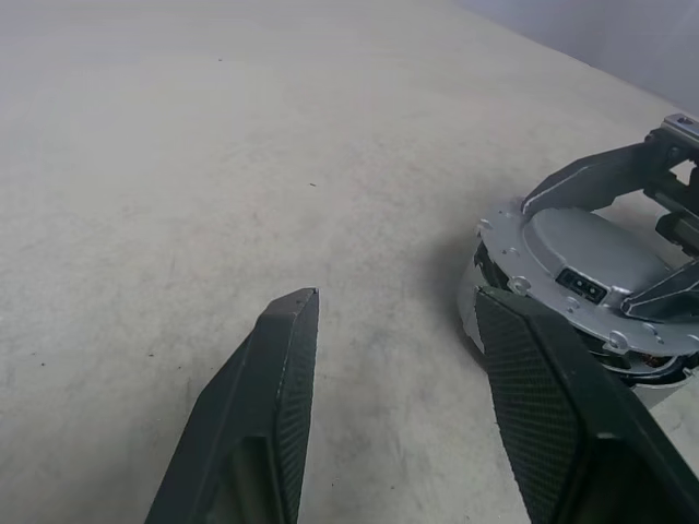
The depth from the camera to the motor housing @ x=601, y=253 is 6.2 inches.
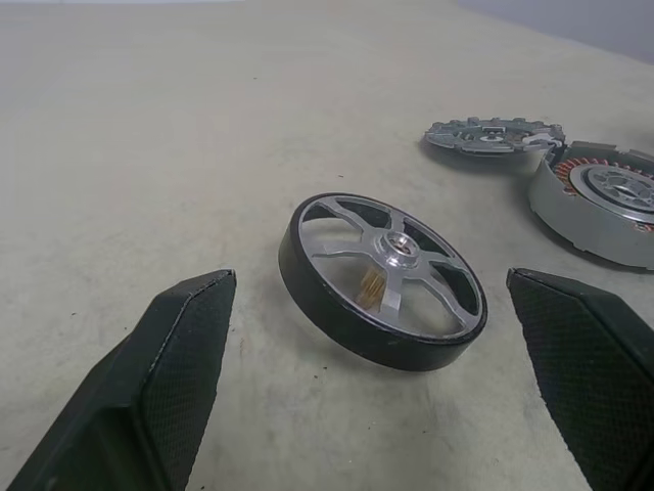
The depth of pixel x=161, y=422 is 2.5 inches.
